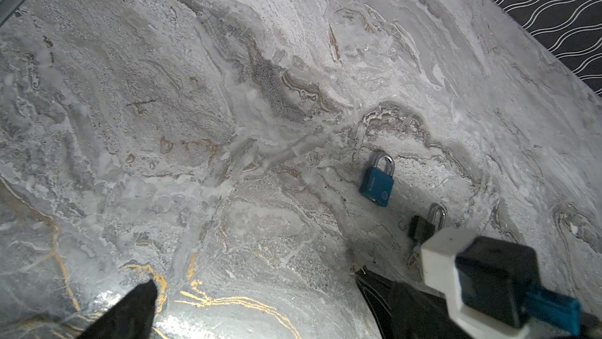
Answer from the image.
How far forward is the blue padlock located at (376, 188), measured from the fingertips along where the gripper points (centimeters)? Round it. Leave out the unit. 19
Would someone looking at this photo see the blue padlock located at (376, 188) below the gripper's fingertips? No
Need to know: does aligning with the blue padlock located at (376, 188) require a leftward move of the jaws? No
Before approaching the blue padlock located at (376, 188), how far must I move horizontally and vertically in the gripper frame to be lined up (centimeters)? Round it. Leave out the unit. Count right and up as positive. (13, -7)
